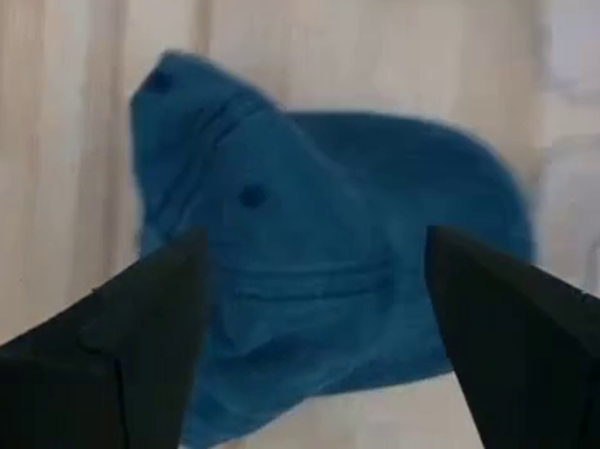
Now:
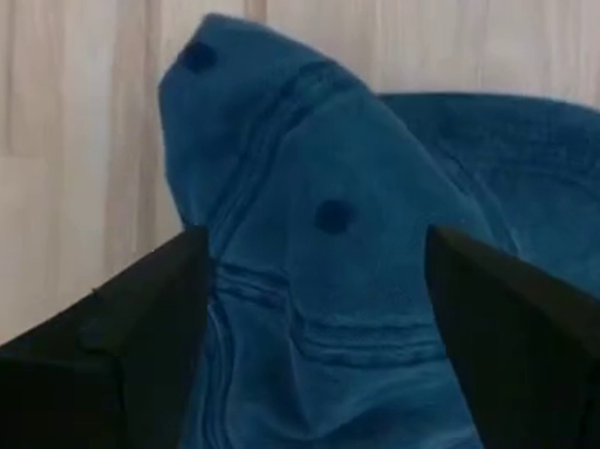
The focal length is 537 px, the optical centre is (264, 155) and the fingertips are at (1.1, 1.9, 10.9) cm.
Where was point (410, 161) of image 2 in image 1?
[308, 158]
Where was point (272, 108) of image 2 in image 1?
[212, 121]
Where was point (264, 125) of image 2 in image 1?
[205, 133]
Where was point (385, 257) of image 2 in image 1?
[289, 224]
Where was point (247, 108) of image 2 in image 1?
[194, 120]
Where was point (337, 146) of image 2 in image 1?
[257, 149]
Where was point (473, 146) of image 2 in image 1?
[359, 152]
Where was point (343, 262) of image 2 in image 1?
[258, 227]
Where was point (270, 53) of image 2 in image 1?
[212, 81]
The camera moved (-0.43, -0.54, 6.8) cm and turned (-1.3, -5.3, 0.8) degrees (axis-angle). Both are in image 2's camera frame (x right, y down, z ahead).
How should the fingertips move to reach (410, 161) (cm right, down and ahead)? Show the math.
Same point in image 1: (308, 158)
Lens distortion: small
With the camera's turn undone = (308, 158) rotated by (1.3, 5.3, -0.8) degrees = (358, 145)
Parallax in x = 358 - 410 = -52 px
Pixels from centre = 358 - 264 = 94 px
Depth = (focal length * move right - pixels from centre * move ahead) / parallax = (537 * (-0.43) - 94 * 6.8) / (-52) = (-230.91 - 639.2) / (-52) = -870.11 / (-52) = 16.7 cm
Right of the camera = (x - centre x) * depth / focal length = (410 - 264) * 16.7 / 537 = 4.5 cm
Down from the camera = (y - centre y) * depth / focal length = (161 - 155) * 16.7 / 537 = 0.2 cm
Offset = (right, down, depth) - fingertips = (4.5, 0.2, 16.7) - (1.1, 1.9, 10.9) = (3.4, -1.7, 5.8) cm
Between the fingers? no
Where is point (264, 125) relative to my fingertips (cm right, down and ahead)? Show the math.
Same point in image 1: (205, 133)
Lens distortion: small, but there's too little parallax to triangulate reliably
Depth by eye ~ 16.5 cm
Right of the camera = (x - centre x) * depth / focal length = (264 - 264) * 16.5 / 537 = 0.0 cm
Down from the camera = (y - centre y) * depth / focal length = (125 - 155) * 16.5 / 537 = -0.9 cm
Offset = (right, down, depth) - fingertips = (0.0, -0.9, 16.5) - (1.1, 1.9, 10.9) = (-1.1, -2.8, 5.6) cm
Between the fingers? no
